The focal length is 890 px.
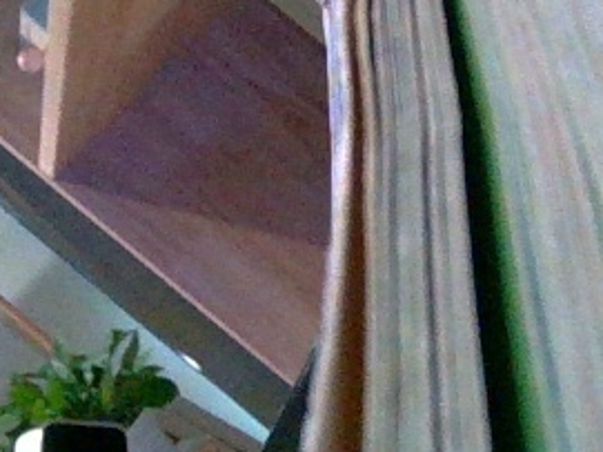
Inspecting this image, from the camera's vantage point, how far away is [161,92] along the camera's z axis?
32.77 inches

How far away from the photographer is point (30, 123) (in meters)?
0.756

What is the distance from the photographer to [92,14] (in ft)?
1.733

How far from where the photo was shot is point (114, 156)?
0.805 m

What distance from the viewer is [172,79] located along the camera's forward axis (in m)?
0.838

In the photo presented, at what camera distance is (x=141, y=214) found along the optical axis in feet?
2.629

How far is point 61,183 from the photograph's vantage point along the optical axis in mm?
789

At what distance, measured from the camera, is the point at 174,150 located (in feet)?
2.703

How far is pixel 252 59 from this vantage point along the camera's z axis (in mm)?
869
